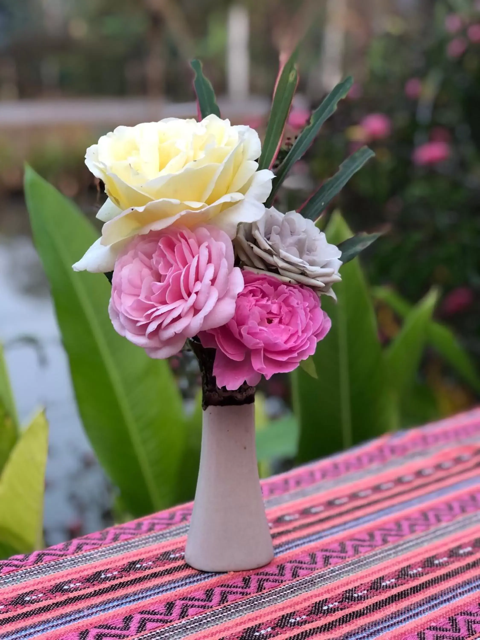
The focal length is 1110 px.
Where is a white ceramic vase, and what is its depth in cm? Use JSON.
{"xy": [228, 496], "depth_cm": 60.8}
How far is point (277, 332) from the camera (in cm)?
55.1
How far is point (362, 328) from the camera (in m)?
0.966
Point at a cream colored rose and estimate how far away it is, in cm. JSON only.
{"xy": [173, 180], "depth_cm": 53.8}
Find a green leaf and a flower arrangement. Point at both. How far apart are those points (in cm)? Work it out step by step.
Green leaf: pixel (107, 361), depth ≈ 89.8 cm
Flower arrangement: pixel (219, 280), depth ≈ 54.1 cm
Offset across the image ≈ 11.1 cm
Depth offset = 89.8 − 54.1 = 35.7 cm
Straight-line distance = √(offset across the image² + depth offset²) = √(11.1² + 35.7²) = 37.4 cm
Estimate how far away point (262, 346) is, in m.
0.553
